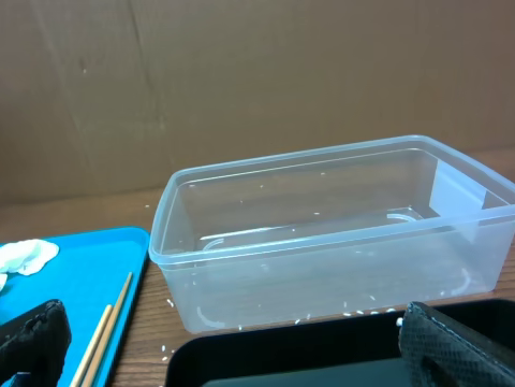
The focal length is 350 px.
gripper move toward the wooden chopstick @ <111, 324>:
12.2 centimeters left; 19.1 centimeters down; 18.6 centimeters forward
